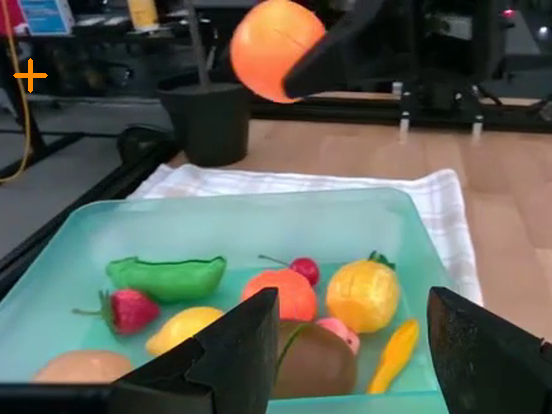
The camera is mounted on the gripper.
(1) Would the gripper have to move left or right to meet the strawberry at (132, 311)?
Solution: Left
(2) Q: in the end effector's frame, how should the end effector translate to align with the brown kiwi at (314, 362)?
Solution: Left: 1.2 cm, down: 8.3 cm
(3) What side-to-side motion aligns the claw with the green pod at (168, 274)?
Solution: Left: 12.2 cm
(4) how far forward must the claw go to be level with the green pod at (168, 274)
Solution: ~17.9 cm
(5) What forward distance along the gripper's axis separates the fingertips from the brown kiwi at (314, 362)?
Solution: ~8.7 cm
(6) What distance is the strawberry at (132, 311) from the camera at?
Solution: ~28.0 cm
